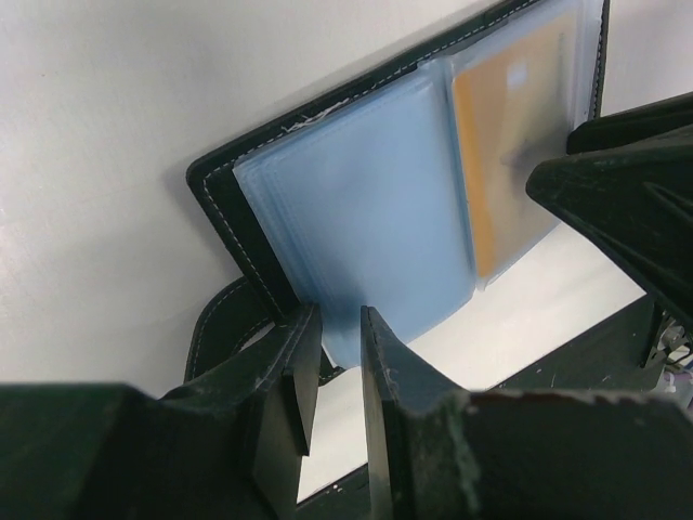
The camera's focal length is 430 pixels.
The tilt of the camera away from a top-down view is 39°.
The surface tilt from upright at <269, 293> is 88°.
